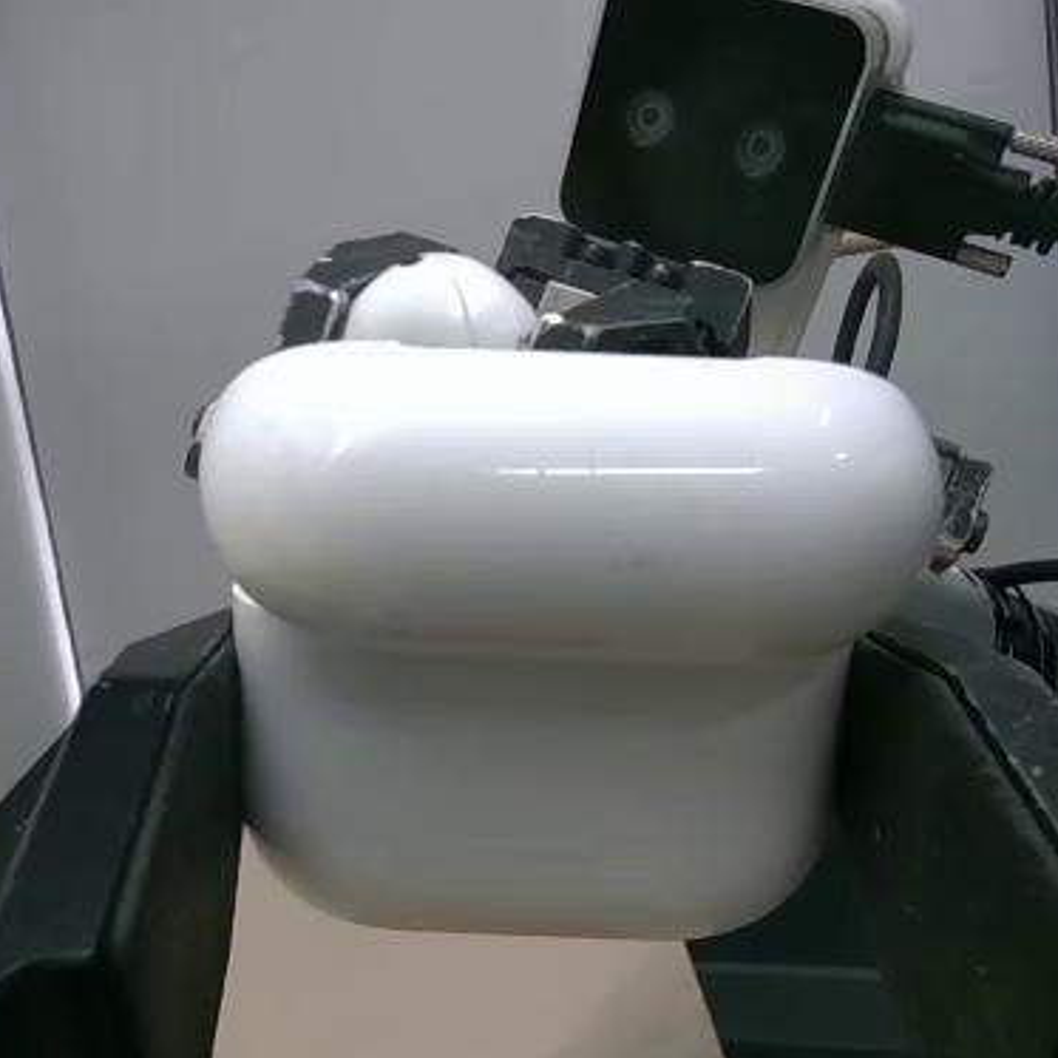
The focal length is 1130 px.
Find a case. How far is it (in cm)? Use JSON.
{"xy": [568, 648], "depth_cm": 7.9}
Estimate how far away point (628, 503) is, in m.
0.073
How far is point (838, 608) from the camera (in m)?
0.074
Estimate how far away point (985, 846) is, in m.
0.068
